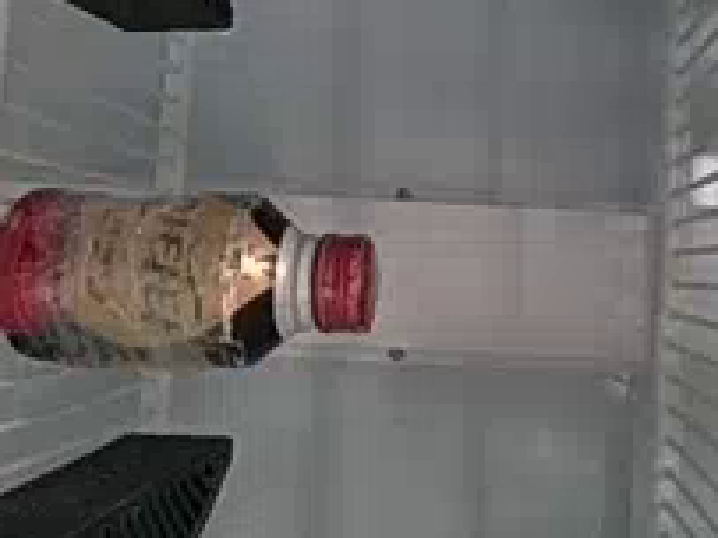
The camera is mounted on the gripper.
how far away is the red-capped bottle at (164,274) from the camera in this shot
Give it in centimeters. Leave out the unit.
27.7

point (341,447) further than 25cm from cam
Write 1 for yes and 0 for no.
1

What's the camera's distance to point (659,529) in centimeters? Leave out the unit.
40.3

